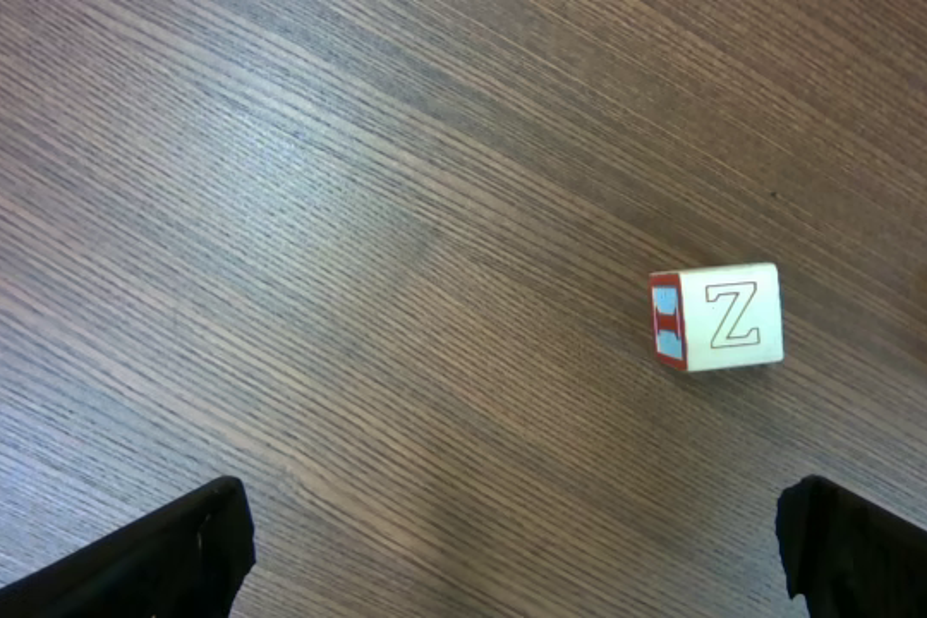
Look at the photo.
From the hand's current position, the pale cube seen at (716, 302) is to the right.
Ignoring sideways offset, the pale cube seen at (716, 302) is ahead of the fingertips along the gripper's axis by 8 centimetres.
